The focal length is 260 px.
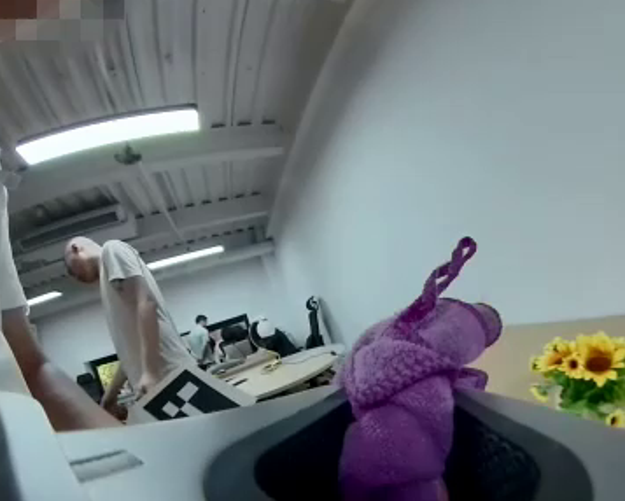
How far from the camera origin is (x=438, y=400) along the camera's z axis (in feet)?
0.23

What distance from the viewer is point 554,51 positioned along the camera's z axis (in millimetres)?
442

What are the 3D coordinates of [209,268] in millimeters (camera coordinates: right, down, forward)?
(-1844, 311, 4898)

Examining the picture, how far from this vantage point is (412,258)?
1301 millimetres

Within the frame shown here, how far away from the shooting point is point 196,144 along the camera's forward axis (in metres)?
2.45

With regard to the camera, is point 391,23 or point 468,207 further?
point 391,23

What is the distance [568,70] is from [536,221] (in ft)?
1.58

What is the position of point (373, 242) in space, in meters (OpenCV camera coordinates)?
(0.376, -0.052, 1.634)

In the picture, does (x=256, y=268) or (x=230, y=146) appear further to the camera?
(x=256, y=268)

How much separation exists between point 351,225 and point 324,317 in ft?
4.81

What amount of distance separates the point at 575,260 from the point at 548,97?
0.51 meters

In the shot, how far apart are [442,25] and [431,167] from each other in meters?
0.60

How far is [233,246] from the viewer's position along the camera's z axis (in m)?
5.01

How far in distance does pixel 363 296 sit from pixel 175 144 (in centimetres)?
215.1

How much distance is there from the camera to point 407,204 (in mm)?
1248

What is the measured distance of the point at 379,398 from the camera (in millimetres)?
77

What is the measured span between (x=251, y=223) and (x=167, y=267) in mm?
1587

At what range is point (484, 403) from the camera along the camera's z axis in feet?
0.21

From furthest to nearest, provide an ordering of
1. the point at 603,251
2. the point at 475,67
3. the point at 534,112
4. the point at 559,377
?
1. the point at 475,67
2. the point at 534,112
3. the point at 603,251
4. the point at 559,377

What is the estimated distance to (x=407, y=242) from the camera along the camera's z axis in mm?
1316

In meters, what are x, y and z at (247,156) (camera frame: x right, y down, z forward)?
(-0.661, -0.905, 2.658)

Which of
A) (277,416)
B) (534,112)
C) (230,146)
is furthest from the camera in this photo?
(230,146)

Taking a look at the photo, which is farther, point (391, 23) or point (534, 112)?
point (391, 23)
